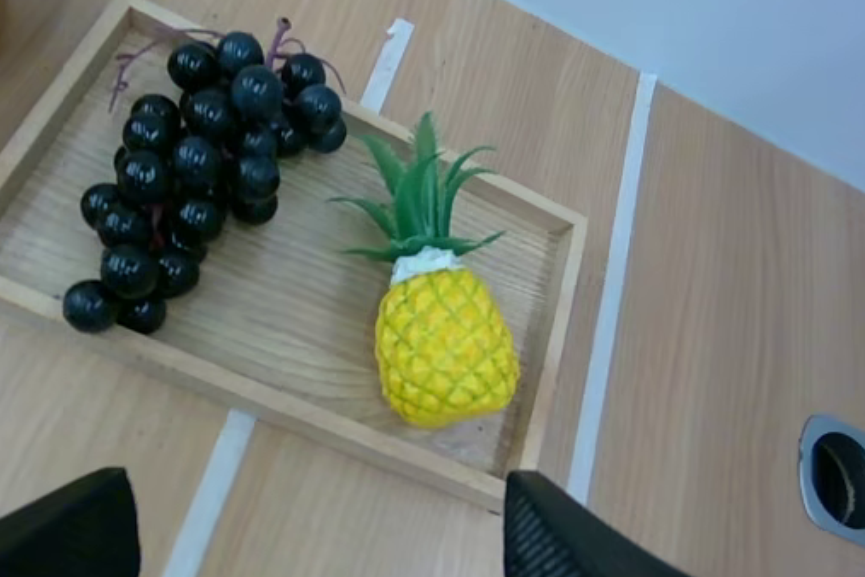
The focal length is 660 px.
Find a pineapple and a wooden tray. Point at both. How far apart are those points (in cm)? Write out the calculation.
Pineapple: at (446, 355), depth ≈ 26.0 cm
Wooden tray: at (272, 337), depth ≈ 29.7 cm
Gap in the image plane ≈ 7.5 cm
Depth gap = 29.7 - 26.0 = 3.7 cm
Distance = sqrt(gap in the image plane^2 + depth gap^2) = sqrt(7.5^2 + 3.7^2) = 8.4 cm
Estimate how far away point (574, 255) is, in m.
0.346
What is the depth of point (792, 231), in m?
0.442
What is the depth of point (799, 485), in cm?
37.5
